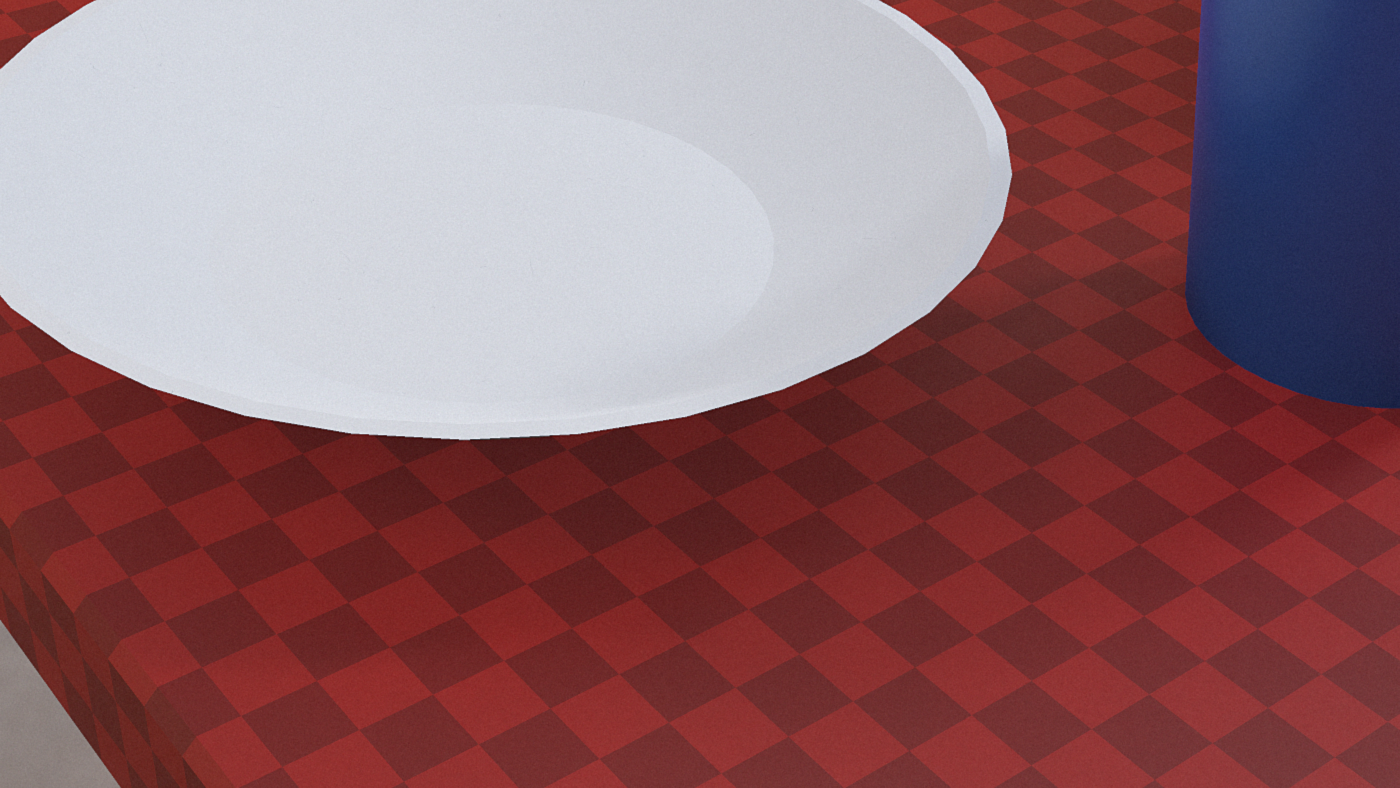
distance the plate at [488, 202] and the spot at pixel [59, 578]
I need it in m. Digits only. 0.097
Estimate how far from the lens the spot at pixel [450, 272] is. I need it in m. Digits only. 0.309
closer one? the spot at pixel [59, 578] / the spot at pixel [1011, 366] spot at pixel [59, 578]
Give me the range from the camera to the plate at [488, 202]. I need it in m. Digits only. 0.326
Which is closer: the spot at pixel [131, 17], the spot at pixel [1285, 226]? spot at pixel [1285, 226]
